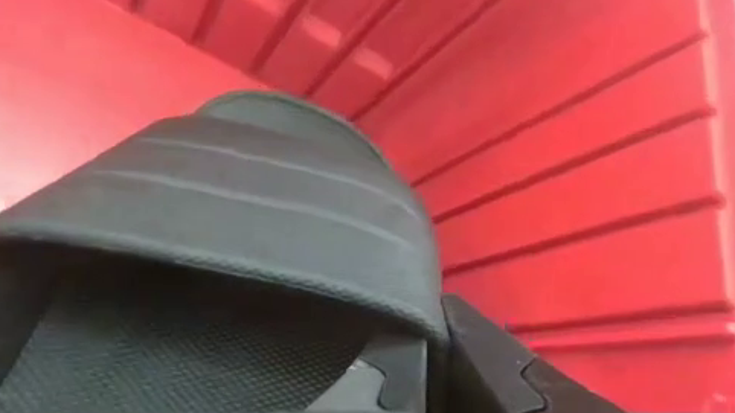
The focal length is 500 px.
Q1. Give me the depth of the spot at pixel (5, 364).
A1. 106 mm

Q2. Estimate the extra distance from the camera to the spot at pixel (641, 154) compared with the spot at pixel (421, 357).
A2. 87 mm

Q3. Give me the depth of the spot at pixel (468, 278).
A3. 212 mm

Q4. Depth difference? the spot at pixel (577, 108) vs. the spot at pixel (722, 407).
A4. 80 mm

